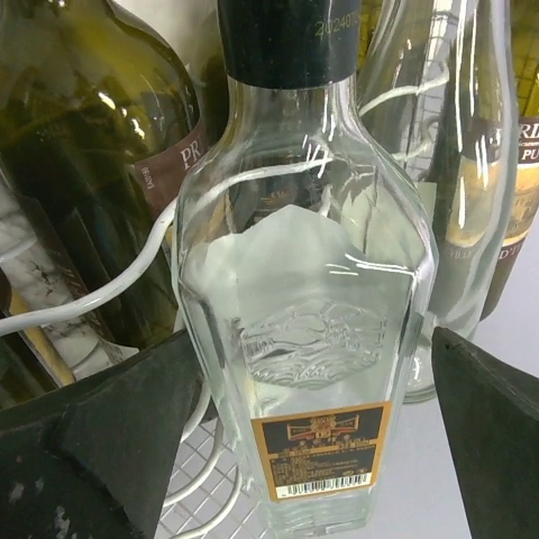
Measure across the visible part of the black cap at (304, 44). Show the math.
Real size: about 2.9 cm
Edges: (224, 44), (357, 44)
Size in the image = 357 - 224 = 133 px
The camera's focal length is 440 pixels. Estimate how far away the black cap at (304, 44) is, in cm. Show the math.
Depth = focal length * real size / size in the image = 440 * 2.9 / 133 = 9.6 cm
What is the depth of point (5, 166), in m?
0.15
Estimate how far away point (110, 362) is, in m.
0.26
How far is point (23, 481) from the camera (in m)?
0.06
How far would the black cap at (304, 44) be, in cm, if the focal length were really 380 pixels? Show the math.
Depth = focal length * real size / size in the image = 380 * 2.9 / 133 = 8.3 cm
